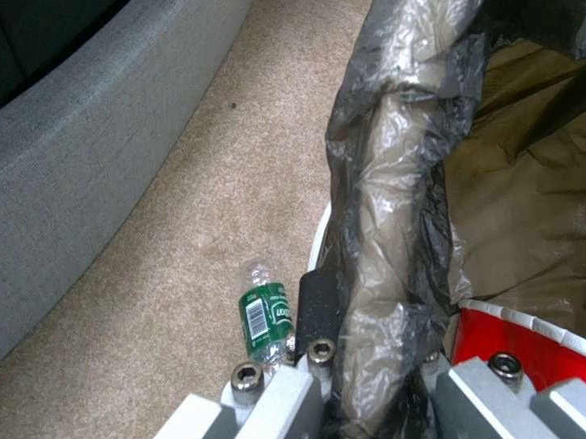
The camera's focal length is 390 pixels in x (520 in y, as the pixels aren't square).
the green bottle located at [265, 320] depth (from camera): 43.8 cm.
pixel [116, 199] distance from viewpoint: 49.3 cm.
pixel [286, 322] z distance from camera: 44.3 cm.
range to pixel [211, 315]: 49.1 cm.
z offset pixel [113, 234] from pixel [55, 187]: 11.4 cm.
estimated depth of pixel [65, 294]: 47.3 cm.
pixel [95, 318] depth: 46.8 cm.
